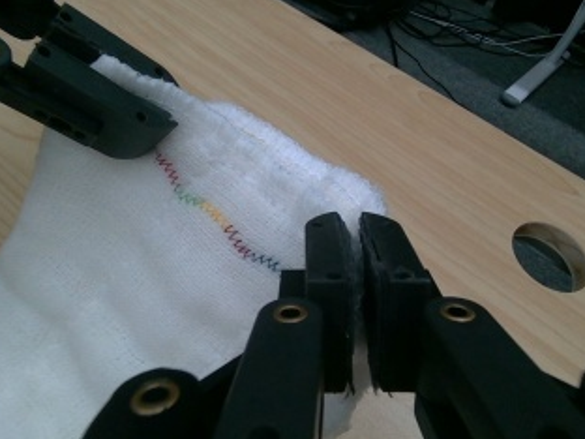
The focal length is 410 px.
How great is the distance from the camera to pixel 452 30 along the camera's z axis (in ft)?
5.624

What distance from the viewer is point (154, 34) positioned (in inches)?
12.88

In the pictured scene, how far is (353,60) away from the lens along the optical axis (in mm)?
339

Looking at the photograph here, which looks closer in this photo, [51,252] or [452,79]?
[51,252]

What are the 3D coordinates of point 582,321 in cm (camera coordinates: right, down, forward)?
(16.4, 5.8, 22.0)

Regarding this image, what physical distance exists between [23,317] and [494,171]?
0.284m

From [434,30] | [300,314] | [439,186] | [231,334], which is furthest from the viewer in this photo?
[434,30]

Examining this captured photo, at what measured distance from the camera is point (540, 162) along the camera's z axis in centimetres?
29.2

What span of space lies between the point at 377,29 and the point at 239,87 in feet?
5.171

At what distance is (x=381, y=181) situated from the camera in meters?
0.264

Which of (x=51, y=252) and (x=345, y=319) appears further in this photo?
(x=51, y=252)

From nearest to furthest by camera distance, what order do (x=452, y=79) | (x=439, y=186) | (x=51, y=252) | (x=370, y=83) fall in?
(x=51, y=252)
(x=439, y=186)
(x=370, y=83)
(x=452, y=79)

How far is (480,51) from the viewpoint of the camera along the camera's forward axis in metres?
1.646

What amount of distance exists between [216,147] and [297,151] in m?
0.024

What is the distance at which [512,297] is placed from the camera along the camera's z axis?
0.224 m

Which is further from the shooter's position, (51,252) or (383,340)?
(51,252)

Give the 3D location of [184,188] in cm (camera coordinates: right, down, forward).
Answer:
(-3.2, -0.9, 12.4)

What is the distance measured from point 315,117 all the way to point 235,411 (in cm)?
26.2

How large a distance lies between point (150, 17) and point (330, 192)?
0.309 meters

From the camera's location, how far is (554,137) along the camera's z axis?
4.513ft

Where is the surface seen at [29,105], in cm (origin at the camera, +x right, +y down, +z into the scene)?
(-7.2, -3.1, 11.5)

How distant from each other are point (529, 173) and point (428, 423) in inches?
10.66

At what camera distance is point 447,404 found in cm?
6.4
